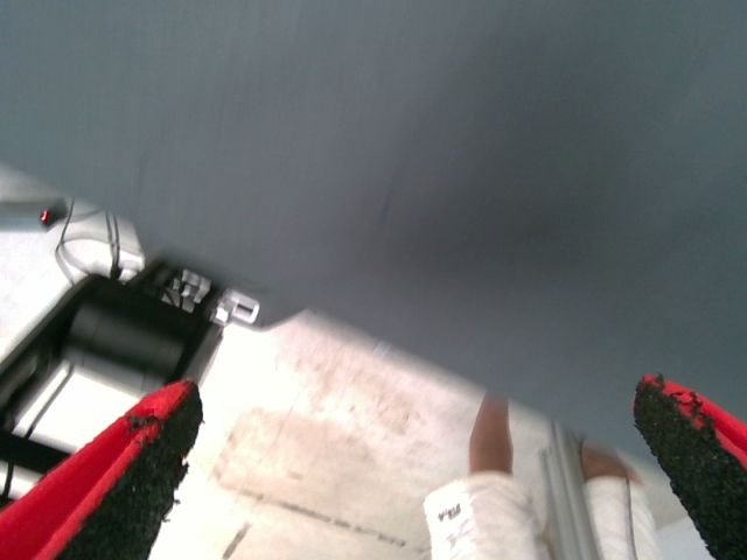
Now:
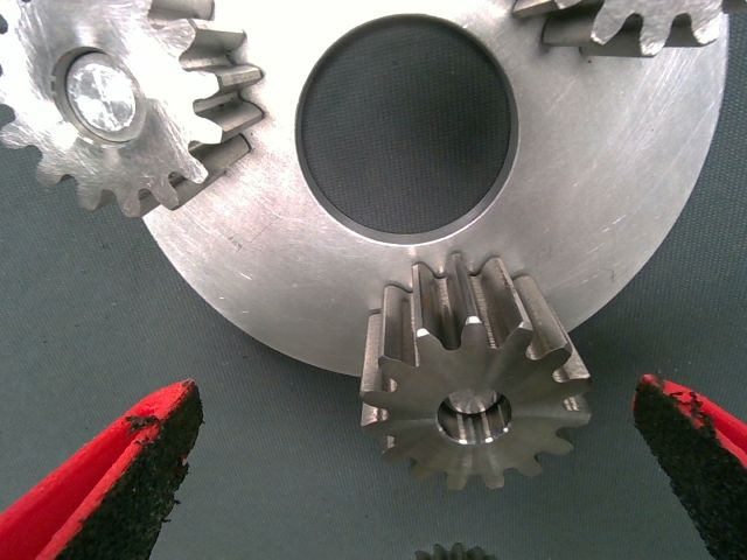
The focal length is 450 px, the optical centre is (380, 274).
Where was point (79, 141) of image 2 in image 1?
out of view
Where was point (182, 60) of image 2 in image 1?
out of view
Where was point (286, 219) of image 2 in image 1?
out of view
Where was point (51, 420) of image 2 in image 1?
out of view
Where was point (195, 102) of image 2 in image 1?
out of view
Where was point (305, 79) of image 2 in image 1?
out of view
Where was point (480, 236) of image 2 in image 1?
out of view
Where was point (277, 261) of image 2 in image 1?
out of view
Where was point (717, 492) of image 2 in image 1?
on the gripper
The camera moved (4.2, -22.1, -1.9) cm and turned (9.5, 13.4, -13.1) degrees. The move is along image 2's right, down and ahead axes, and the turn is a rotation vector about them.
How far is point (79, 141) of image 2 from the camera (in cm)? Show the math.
Match in image 1: out of view, so can't triangulate
Depth by eye ≈ 7.7 cm
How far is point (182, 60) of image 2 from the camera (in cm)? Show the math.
Match in image 1: out of view, so can't triangulate
Depth by eye ≈ 7.4 cm
